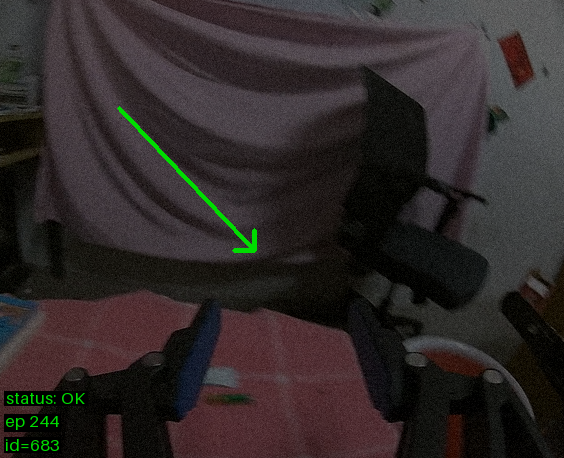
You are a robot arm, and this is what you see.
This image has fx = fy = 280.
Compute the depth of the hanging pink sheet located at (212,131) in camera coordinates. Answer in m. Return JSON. {"result_m": 0.844}
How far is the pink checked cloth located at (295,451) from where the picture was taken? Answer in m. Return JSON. {"result_m": 0.184}
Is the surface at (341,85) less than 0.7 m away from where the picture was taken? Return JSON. {"result": false}
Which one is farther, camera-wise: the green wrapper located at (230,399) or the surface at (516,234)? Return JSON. {"result": "surface at (516,234)"}
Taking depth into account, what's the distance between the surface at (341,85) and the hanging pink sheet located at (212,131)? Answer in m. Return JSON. {"result_m": 0.483}
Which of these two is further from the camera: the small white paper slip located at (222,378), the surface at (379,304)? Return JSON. {"result": "surface at (379,304)"}
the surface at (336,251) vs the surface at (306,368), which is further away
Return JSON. {"result": "surface at (336,251)"}
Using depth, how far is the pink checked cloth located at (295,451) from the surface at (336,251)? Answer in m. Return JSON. {"result_m": 0.954}
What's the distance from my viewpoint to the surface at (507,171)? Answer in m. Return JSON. {"result_m": 1.201}
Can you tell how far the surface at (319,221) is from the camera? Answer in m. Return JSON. {"result_m": 1.044}
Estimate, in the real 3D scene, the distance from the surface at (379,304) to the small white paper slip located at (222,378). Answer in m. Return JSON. {"result_m": 0.795}
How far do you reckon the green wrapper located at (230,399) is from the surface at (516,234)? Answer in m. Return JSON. {"result_m": 2.025}
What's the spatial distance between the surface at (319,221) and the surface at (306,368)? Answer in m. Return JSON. {"result_m": 0.787}
